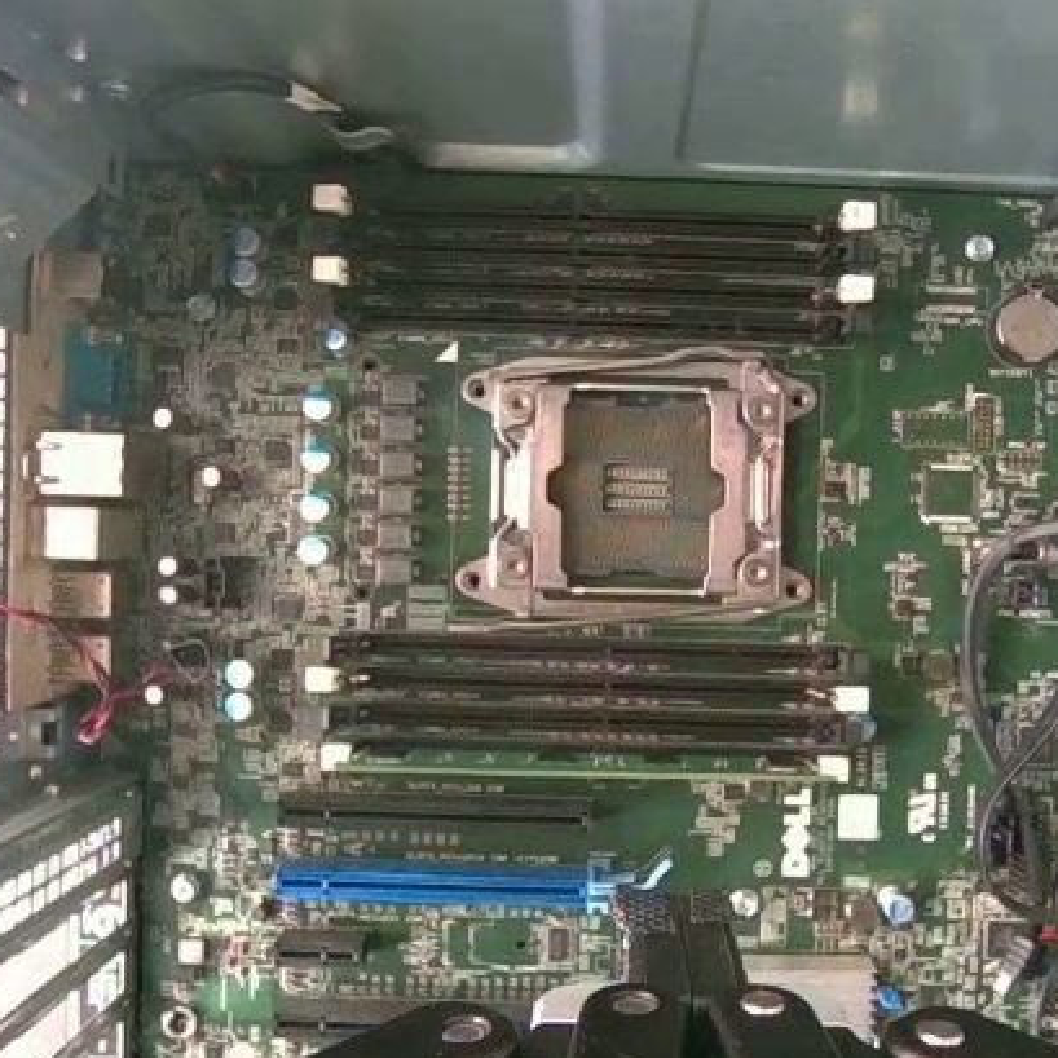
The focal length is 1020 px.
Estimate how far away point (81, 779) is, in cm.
28.6
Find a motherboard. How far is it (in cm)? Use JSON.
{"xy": [562, 508], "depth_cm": 29.9}
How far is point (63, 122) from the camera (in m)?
0.234
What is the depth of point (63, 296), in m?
0.280
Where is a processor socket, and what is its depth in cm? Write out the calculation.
Pixel: (637, 477)
Opposite edges: (493, 479), (782, 489)
Size in pixels = √((782 - 493)² + (489 - 479)²) = 289 px
Real size ≈ 8.5 cm
Distance from the camera = focal length · real size / size in pixels = 1020 · 8.5 / 289 = 30.0 cm
